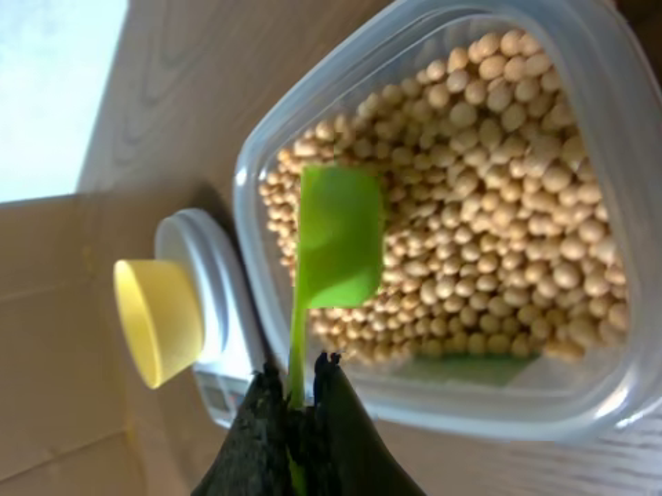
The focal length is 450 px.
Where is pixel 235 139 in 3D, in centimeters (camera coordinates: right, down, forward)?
(-7.7, -8.6, 35.1)

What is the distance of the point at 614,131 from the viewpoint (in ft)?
0.301

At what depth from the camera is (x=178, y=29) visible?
392mm

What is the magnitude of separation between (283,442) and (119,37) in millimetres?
613

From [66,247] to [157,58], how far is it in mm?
794

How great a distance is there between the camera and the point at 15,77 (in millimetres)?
550

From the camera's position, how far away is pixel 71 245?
1.054 metres

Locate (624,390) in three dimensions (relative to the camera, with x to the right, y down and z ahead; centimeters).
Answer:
(5.7, 2.8, 9.3)

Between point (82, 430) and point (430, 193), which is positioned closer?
point (430, 193)

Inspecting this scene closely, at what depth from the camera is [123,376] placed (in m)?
0.995

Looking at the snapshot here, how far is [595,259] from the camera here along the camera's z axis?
0.116m

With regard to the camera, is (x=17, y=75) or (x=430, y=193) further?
(x=17, y=75)

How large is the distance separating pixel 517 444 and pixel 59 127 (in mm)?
801

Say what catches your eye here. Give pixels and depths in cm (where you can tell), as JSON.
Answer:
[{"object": "clear plastic tub", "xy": [647, 276]}, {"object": "green scoop", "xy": [339, 255]}, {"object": "pale yellow bowl", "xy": [155, 320], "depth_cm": 34.4}]

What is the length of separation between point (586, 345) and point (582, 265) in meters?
0.020

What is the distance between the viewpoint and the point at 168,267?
386 millimetres

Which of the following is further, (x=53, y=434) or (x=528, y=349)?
(x=53, y=434)

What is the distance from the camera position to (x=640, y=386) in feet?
0.299
